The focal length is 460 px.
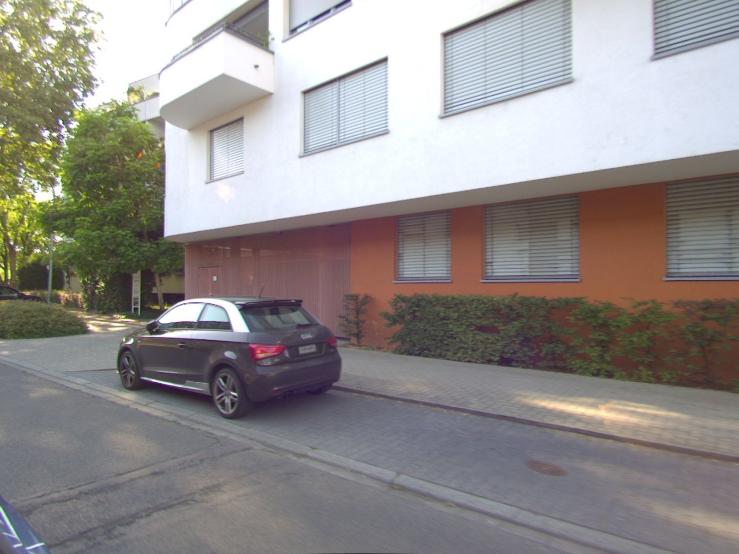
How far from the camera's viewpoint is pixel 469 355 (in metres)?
8.86

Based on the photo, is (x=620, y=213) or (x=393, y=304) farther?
(x=393, y=304)

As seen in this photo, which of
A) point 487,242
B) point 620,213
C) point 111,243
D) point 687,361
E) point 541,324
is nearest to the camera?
point 687,361

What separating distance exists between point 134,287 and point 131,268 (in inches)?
115

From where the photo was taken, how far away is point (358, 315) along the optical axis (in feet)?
37.3

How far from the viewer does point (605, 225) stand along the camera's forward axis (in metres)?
8.09

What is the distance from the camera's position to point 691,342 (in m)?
7.18

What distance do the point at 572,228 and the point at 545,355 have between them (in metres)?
2.39

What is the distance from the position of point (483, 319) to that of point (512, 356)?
99 cm

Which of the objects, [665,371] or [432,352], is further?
[432,352]

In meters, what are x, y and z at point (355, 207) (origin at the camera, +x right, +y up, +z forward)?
(-0.29, 1.46, 9.82)

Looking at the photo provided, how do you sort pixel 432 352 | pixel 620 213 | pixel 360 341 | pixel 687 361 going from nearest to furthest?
pixel 687 361 < pixel 620 213 < pixel 432 352 < pixel 360 341

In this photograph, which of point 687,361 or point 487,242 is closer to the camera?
point 687,361

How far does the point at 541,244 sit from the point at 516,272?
71 centimetres

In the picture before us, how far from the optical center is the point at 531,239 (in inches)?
357

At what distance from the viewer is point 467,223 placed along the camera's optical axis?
32.2 ft

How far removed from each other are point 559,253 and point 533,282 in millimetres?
701

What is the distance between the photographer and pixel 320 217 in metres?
11.1

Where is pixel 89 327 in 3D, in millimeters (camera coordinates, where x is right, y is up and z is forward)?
(-10652, -1864, 17433)

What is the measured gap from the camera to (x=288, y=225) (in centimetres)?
1259

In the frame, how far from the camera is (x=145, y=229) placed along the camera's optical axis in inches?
734

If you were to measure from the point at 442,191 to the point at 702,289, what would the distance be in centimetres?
436

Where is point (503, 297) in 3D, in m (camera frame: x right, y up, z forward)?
(2.68, -0.39, 9.25)
